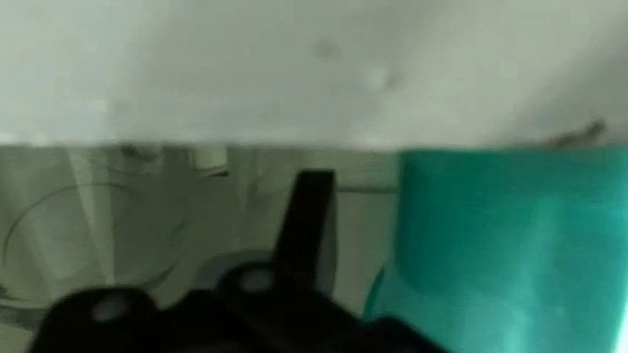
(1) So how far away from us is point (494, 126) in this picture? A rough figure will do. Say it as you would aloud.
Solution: Eight centimetres
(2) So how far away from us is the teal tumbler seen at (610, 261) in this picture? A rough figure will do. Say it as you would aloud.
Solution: Thirteen centimetres
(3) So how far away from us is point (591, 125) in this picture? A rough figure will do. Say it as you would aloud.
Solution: Seven centimetres
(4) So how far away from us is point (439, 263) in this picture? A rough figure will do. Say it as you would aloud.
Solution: Fifteen centimetres
